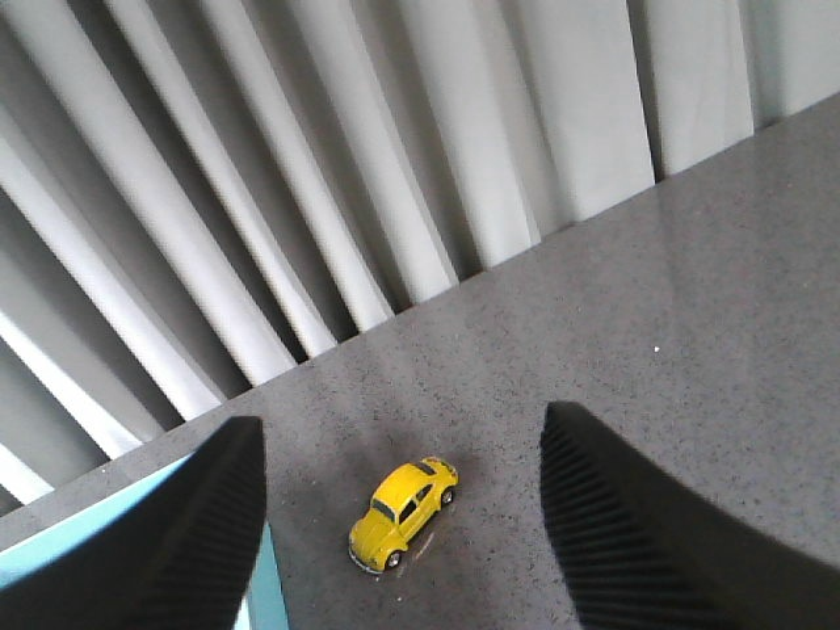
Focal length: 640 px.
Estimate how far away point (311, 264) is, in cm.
78.1
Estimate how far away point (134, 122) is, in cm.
64.0
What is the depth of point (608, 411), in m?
0.595
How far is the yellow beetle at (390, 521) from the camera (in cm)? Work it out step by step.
Real size ≈ 11.2 cm
Edges: (355, 563), (442, 461)
Size in the image = √((442 - 355)² + (563 - 461)²) = 134 px
Depth = focal length · real size / size in the image = 640 · 11.2 / 134 = 53.5 cm
